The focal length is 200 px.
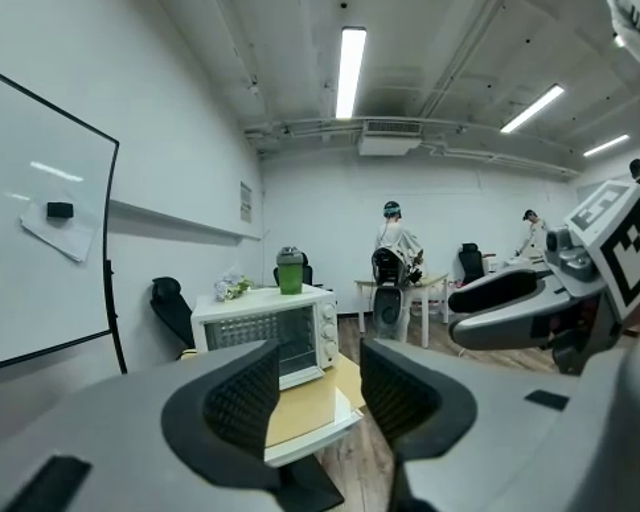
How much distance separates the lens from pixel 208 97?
156.8 centimetres

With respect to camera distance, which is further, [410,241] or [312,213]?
[312,213]

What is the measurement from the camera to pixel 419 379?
6.7cm

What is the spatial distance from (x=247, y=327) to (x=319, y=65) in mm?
2644

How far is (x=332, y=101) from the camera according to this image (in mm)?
2282

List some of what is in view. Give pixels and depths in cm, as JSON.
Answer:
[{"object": "oven", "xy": [267, 327], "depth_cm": 78.0}]

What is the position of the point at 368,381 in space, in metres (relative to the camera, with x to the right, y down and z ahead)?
(0.027, 0.072, 0.103)

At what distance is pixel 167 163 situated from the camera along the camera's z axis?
1.175 meters

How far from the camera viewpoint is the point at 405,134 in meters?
2.652

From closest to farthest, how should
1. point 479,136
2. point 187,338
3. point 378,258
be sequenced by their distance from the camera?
point 187,338, point 378,258, point 479,136

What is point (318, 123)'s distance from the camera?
2776 mm

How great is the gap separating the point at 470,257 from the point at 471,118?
271.3cm

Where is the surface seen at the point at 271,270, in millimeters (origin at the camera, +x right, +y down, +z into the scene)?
(-848, 261, 3458)

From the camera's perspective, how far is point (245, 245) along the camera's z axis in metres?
2.837

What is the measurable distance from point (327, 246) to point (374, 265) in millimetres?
1451

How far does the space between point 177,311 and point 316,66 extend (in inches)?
111.24

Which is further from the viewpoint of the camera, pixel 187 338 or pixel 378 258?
pixel 378 258

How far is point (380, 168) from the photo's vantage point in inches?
133.83
